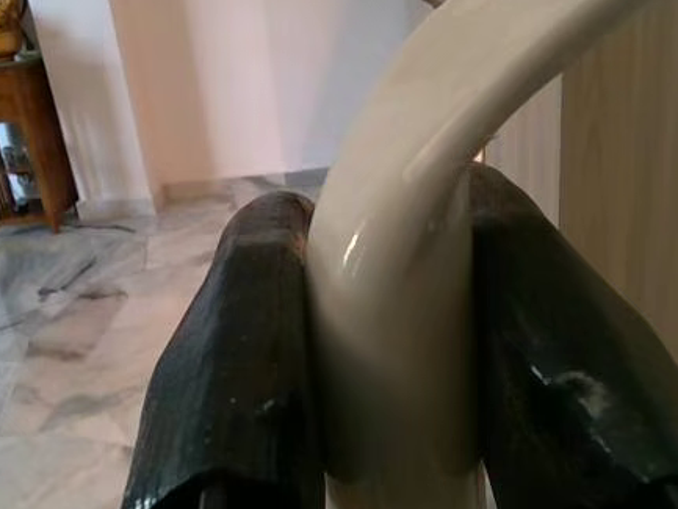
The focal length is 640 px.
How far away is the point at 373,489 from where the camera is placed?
76mm

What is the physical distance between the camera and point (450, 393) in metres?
0.07

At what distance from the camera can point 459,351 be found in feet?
0.22

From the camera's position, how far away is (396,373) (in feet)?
0.22

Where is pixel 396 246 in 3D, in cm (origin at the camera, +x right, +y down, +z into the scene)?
(0.5, -0.1, 6.1)

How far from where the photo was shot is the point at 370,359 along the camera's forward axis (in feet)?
0.22

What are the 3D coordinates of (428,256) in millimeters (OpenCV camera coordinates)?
(8, 0, 61)

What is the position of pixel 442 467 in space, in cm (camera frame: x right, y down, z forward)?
(1.1, 2.4, 7.4)

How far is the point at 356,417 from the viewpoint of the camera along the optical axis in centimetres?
7.1

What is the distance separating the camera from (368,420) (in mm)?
70

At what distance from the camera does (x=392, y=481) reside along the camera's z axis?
0.07 m

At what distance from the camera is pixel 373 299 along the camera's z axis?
6.4 centimetres
